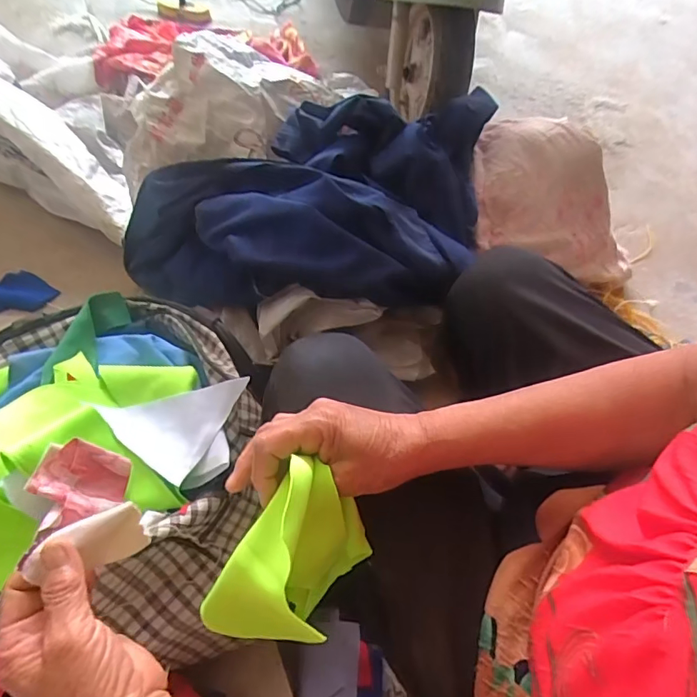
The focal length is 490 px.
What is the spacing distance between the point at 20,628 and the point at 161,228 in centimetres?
56.3

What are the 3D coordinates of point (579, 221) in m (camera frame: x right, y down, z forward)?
(0.403, -0.221, 0.864)

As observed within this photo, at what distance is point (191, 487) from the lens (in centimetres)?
50.6

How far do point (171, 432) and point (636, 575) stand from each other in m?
0.43

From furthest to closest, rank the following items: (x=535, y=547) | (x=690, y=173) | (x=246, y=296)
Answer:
(x=690, y=173) → (x=246, y=296) → (x=535, y=547)

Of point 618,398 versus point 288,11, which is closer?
point 618,398

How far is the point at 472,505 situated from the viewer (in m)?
0.39

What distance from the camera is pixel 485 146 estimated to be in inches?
33.92

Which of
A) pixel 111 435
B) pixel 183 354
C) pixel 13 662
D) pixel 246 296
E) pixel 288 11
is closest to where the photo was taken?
pixel 13 662

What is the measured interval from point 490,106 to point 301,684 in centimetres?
87.9

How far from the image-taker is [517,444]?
33.8 cm

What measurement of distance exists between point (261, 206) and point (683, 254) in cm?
93.5

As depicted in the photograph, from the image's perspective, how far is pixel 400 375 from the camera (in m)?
0.83

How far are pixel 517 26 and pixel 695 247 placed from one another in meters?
0.88

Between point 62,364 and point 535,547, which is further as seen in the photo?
point 62,364

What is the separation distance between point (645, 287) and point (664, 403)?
815 millimetres

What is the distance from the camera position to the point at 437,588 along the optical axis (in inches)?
13.54

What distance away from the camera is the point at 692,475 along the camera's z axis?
24.7cm

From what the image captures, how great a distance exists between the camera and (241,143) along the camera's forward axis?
788 millimetres

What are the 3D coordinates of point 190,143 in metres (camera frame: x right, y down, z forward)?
(-0.250, -0.325, 0.783)

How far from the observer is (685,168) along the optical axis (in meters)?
1.22

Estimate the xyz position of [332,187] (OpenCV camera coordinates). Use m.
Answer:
(-0.022, -0.221, 0.680)

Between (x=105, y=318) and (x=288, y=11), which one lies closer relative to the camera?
(x=105, y=318)
